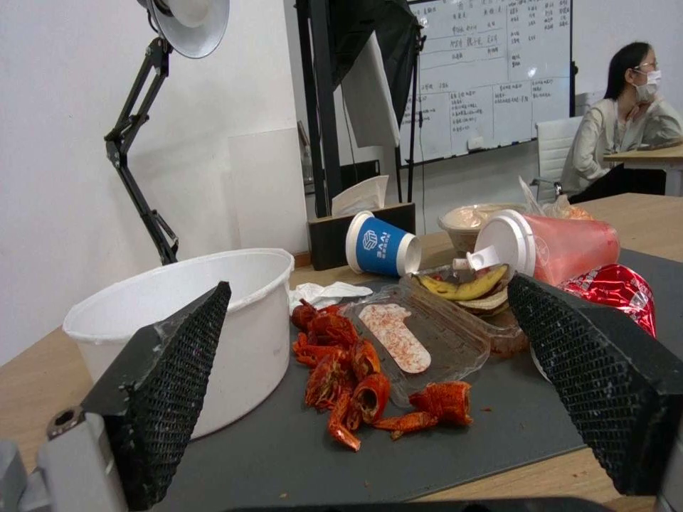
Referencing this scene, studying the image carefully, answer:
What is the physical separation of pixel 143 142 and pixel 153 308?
1.509 feet

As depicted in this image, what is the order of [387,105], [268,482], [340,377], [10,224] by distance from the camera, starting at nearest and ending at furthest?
[268,482] < [340,377] < [10,224] < [387,105]

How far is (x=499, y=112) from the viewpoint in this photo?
108.47 inches

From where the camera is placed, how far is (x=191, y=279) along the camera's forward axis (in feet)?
1.502

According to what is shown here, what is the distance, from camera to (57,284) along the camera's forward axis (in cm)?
80.0

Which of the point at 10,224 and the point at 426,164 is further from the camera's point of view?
the point at 426,164

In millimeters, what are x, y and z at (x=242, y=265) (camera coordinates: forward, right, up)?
(469, -136, -3)

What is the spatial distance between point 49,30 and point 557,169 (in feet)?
8.552

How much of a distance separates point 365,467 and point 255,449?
0.310 feet

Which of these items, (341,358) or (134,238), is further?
(134,238)

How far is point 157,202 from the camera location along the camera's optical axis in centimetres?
77.8

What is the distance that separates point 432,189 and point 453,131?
47.2cm

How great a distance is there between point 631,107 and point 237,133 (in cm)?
211.6

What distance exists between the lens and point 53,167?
730mm

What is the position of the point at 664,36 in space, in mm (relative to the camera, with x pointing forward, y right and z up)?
(2735, 2577, 1362)

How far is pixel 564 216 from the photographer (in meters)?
0.575

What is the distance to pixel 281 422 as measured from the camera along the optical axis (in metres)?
0.307

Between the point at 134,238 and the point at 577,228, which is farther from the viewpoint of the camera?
the point at 134,238

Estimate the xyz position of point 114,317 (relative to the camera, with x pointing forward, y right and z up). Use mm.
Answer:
(365, -244, -44)

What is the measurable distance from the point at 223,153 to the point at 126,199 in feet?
0.767

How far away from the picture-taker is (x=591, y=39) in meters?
2.677

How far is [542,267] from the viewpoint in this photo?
42.2 centimetres

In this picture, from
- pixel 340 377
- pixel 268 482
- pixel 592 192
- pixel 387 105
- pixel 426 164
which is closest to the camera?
pixel 268 482
